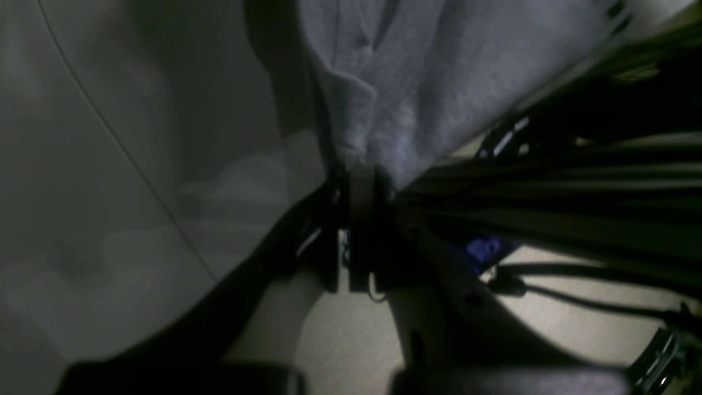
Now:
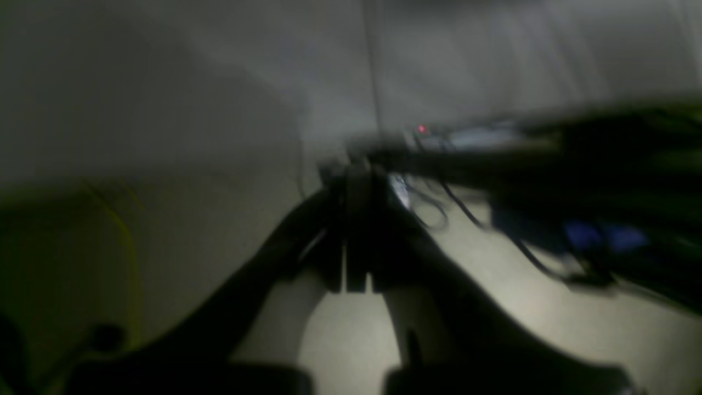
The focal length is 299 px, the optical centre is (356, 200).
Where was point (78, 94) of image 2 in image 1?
out of view
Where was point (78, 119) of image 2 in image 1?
out of view
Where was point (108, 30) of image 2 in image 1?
out of view
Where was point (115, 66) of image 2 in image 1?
out of view
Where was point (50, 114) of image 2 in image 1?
out of view
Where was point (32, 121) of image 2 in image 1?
out of view
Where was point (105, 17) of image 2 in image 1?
out of view
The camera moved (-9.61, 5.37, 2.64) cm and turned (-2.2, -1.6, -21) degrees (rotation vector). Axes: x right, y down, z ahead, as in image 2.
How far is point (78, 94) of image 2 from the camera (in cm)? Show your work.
Match in image 1: out of view, so can't triangulate
Estimated depth ≈ 13.0 cm
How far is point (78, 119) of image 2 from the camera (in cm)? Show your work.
Match in image 1: out of view, so can't triangulate
Estimated depth ≈ 13.2 cm
